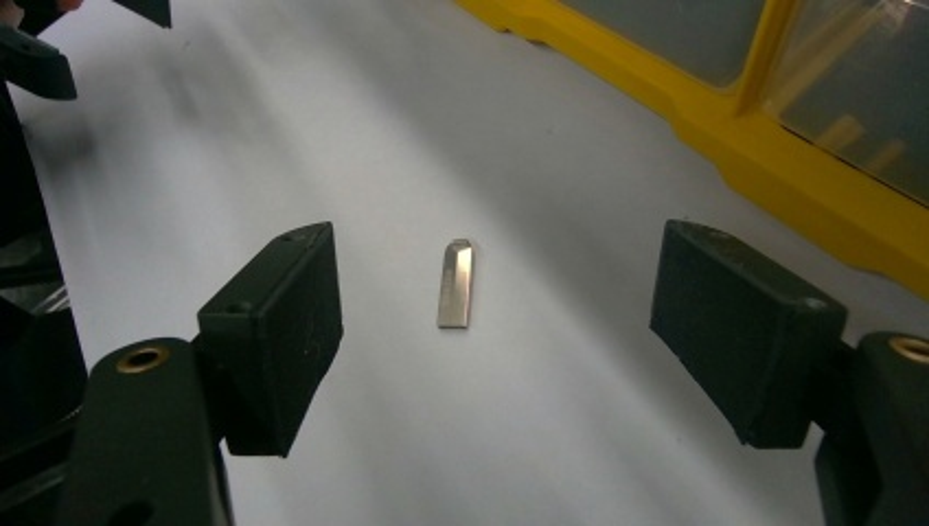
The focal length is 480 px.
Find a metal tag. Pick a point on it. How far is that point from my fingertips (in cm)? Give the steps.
Where the fingertips would meet: at (501, 299), depth: about 11.2 cm
Metal tag: at (459, 253), depth: about 19.9 cm
Ahead = object depth - fingertip depth = 19.9 - 11.2 = 8.7 cm
Right of the fingertips: about -1.0 cm
Down from the fingertips: about -1.3 cm
Total distance = sqrt(ahead^2 + right^2 + down^2) = sqrt(8.7^2 + (-1.0)^2 + (-1.3)^2) = 8.9 cm
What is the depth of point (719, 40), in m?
0.16
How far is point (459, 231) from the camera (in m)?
0.20
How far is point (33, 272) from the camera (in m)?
1.13
